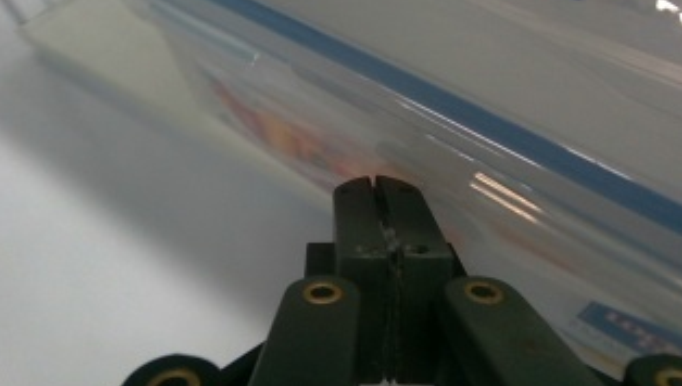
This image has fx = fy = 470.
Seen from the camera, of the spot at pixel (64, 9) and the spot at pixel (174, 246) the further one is the spot at pixel (64, 9).
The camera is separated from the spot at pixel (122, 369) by 5.6 inches.
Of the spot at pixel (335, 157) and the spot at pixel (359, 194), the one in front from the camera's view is the spot at pixel (359, 194).
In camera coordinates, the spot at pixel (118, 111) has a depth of 8.0 inches.
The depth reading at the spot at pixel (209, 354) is 5.7 inches.
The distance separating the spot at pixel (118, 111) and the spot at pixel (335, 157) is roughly 4.6 inches.
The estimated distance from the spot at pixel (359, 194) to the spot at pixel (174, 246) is 3.5 inches.
